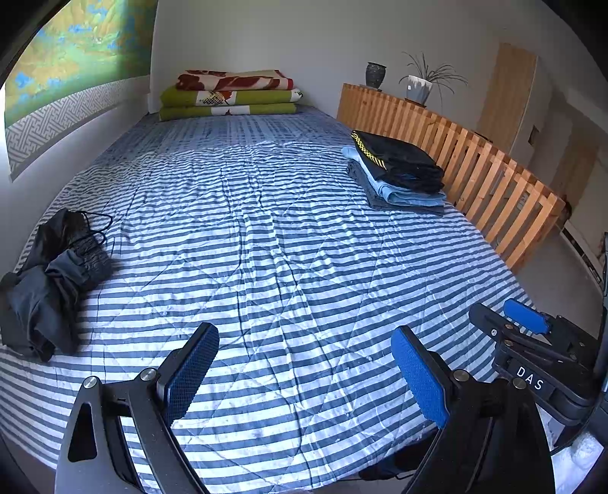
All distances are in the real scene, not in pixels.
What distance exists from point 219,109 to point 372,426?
159.1cm

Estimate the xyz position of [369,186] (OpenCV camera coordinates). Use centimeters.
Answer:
(17.6, -19.7, 59.7)

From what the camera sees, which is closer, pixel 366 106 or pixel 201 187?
pixel 201 187

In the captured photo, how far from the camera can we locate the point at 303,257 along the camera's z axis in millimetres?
430

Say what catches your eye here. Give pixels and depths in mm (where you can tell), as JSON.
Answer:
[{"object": "blue-and-white striped quilt", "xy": [289, 236], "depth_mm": 464}, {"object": "unfolded pants", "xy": [49, 277]}]

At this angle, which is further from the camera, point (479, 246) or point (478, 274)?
point (479, 246)

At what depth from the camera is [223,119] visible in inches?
44.06

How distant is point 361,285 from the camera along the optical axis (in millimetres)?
402

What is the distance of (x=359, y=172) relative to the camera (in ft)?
2.113

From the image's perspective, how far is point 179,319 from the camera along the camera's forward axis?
0.310m

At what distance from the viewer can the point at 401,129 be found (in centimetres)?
90.6

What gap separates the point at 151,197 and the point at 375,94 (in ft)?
3.883

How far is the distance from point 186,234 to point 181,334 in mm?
218

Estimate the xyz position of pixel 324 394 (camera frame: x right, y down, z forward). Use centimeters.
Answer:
(2.5, 17.3, 26.4)

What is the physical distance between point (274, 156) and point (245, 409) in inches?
28.75

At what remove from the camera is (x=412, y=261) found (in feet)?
1.516

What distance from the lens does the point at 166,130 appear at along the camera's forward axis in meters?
0.951

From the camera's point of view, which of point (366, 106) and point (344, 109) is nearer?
point (366, 106)
